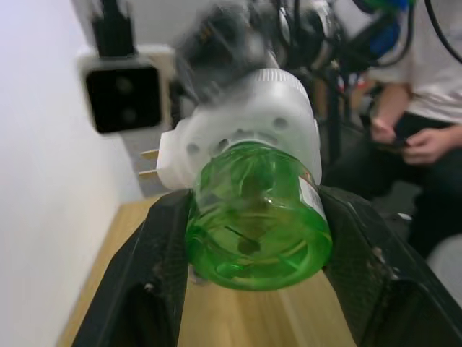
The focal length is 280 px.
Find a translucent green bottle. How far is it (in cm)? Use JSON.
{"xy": [258, 234], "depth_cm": 7.5}
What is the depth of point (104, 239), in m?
0.437
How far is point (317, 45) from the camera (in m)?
0.255
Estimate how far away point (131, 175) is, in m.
0.622
